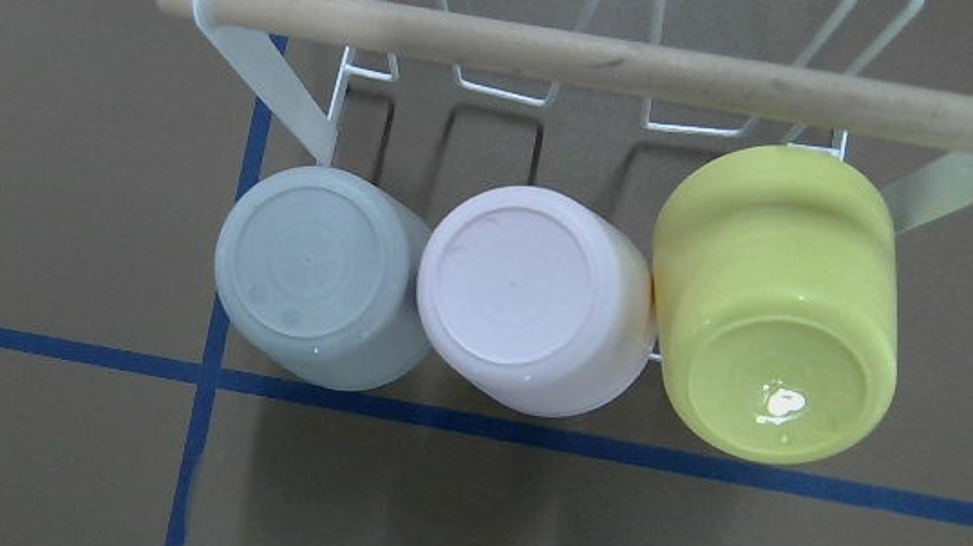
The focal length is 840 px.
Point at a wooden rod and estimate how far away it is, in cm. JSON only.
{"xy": [897, 112], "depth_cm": 20.4}
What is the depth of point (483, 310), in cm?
22.9
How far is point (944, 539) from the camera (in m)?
0.350
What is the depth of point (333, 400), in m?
0.394
